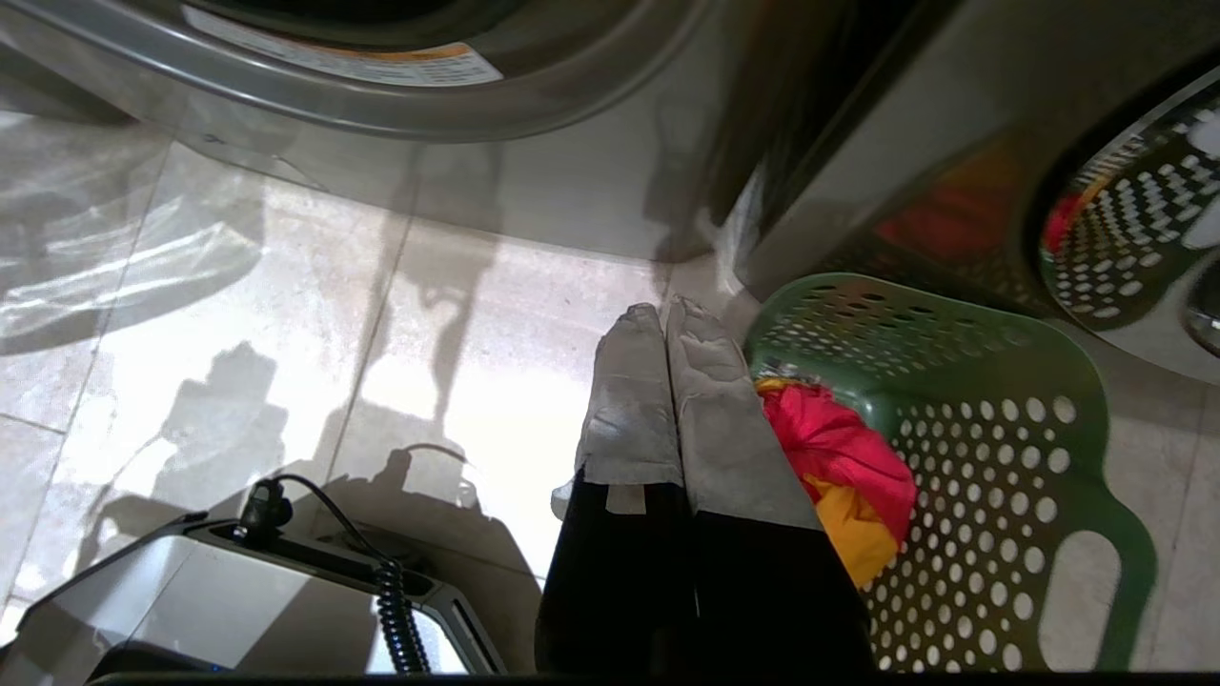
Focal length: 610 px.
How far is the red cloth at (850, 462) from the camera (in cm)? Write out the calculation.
Physical size ≈ 18.3 cm
Endpoints: (764, 392), (911, 511)
Apparent size = √((911 − 764)² + (511 − 392)²) = 189 px
Depth = focal length × physical size ÷ apparent size = 610 × 18.3 ÷ 189 = 59.1 cm
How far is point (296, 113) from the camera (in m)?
0.47
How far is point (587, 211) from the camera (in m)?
0.59
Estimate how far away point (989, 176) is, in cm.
30.2
